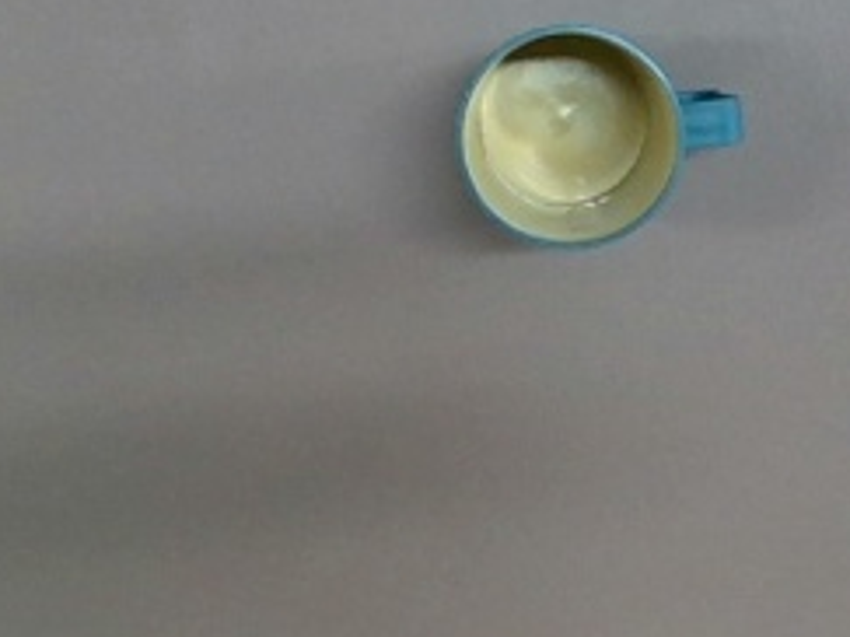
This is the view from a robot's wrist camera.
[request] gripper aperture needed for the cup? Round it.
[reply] ~9cm
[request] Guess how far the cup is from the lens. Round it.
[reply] ~57cm
